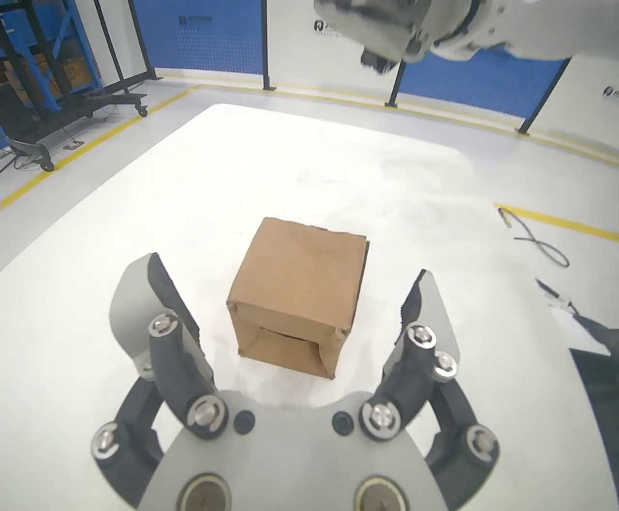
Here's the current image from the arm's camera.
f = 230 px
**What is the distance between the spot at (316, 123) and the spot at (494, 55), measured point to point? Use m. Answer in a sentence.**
The distance separating the spot at (316, 123) and the spot at (494, 55) is roughly 2.820 metres.

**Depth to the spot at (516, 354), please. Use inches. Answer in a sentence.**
Measured from the camera, the spot at (516, 354) is 8.2 inches away.

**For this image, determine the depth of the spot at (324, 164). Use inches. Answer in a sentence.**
The spot at (324, 164) appears at a camera distance of 15.7 inches.

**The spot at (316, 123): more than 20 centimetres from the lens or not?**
Yes

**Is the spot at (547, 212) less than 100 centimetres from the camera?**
No

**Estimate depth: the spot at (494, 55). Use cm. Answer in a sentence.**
From where the picture was taken, the spot at (494, 55) is about 193.8 centimetres away.

